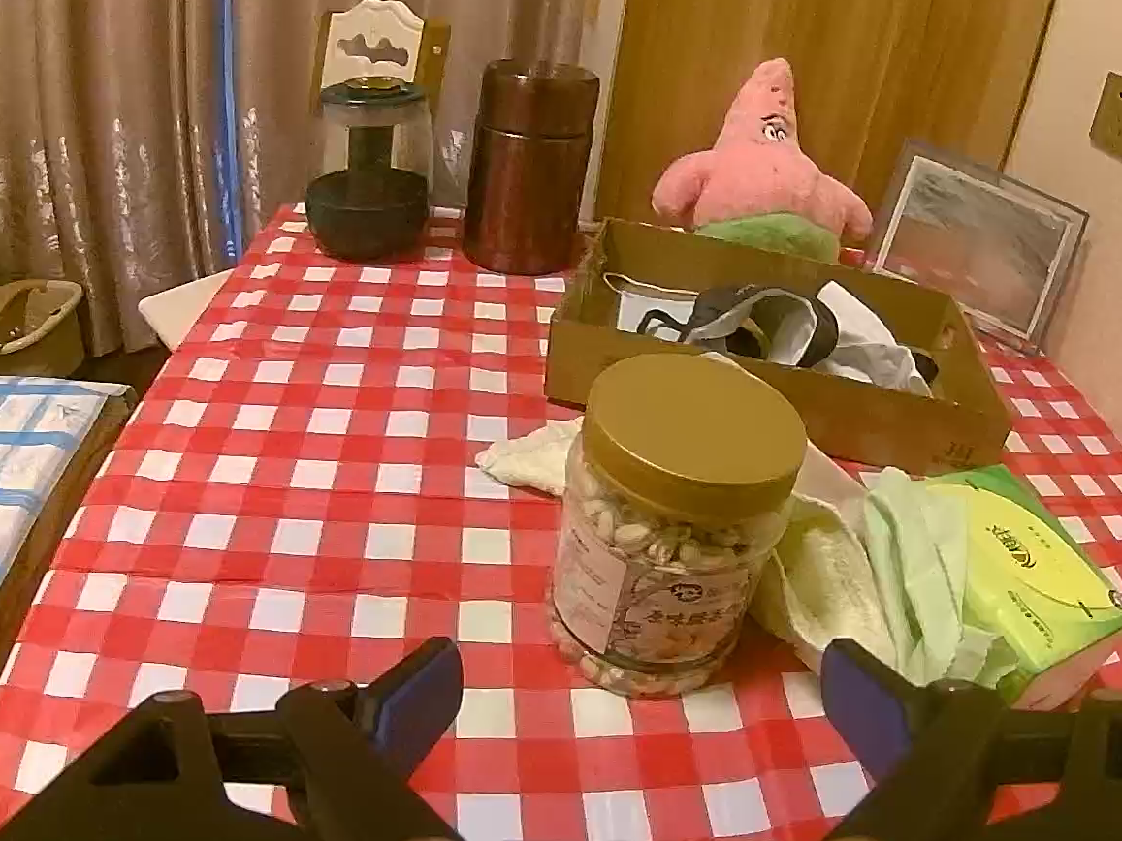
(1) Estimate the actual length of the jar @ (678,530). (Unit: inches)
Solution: 6 in end to end.
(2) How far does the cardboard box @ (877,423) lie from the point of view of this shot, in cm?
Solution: Somewhere near 48 cm.
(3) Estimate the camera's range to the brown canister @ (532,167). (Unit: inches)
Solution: About 23 in.
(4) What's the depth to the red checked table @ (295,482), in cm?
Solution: Somewhere near 40 cm.
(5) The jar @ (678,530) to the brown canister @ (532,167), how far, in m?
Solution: About 0.45 m.
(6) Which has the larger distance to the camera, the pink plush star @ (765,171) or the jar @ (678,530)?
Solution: The pink plush star lies farther out.
